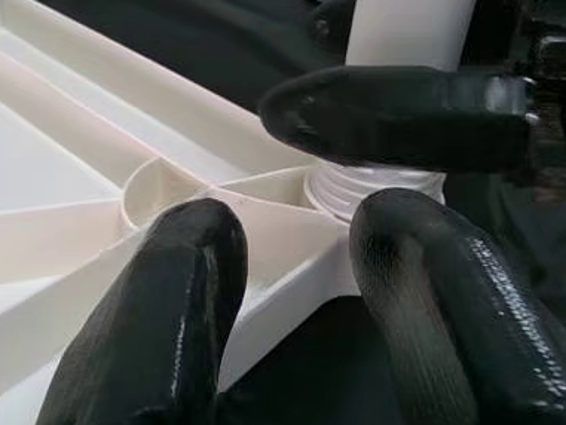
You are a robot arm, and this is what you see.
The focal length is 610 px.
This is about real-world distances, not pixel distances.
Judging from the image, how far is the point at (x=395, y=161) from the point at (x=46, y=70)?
0.271 metres

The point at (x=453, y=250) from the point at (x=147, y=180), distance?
0.178 metres

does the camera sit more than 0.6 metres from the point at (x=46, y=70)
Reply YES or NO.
NO

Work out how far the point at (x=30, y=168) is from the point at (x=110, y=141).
0.044 metres

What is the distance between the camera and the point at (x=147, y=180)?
0.235 metres

